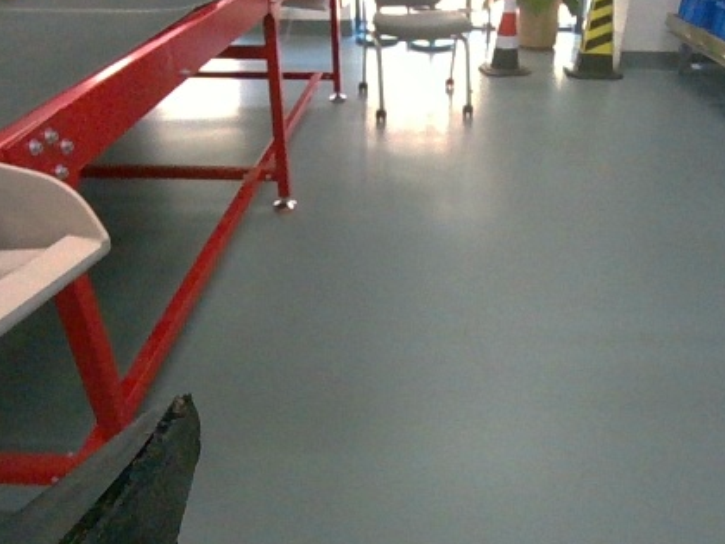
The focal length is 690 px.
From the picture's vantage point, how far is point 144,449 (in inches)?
3.40

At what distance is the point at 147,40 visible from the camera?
134.2 cm

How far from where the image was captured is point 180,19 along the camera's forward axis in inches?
59.85

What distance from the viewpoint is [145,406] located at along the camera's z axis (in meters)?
1.659

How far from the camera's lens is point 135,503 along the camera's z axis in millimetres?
82

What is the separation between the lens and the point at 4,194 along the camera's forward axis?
32.4 cm

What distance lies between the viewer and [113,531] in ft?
0.256

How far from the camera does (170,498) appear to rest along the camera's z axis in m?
0.092
